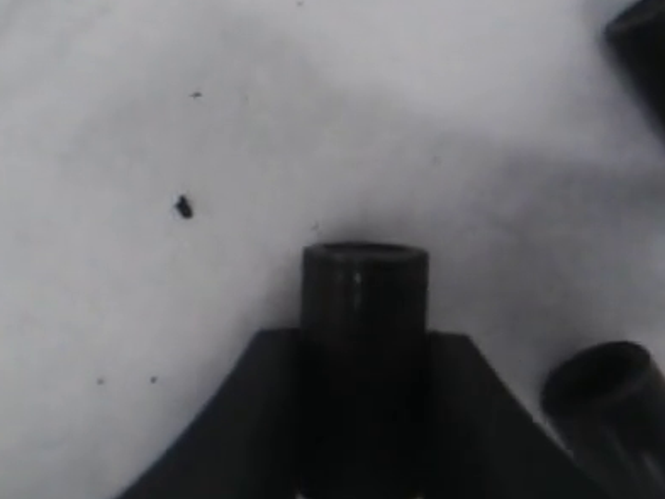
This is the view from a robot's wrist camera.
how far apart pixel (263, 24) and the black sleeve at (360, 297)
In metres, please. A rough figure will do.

0.04

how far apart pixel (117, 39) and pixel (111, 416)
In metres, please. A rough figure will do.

0.05

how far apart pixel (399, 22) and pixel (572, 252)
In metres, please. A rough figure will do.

0.05

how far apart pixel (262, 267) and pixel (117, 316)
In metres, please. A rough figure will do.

0.02

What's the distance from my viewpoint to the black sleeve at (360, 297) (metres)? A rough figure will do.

0.11

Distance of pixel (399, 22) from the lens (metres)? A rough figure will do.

0.13

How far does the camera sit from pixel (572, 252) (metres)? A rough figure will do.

0.14

